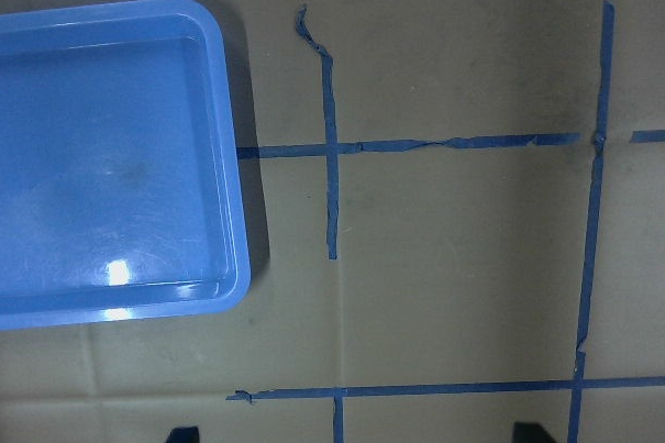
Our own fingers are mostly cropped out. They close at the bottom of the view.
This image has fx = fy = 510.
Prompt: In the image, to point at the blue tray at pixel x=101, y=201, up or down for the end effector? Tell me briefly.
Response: Up in the wrist-cam view.

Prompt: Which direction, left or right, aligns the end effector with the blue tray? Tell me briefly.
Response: The blue tray? left.

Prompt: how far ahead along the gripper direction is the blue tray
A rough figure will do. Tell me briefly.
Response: 32 centimeters ahead.

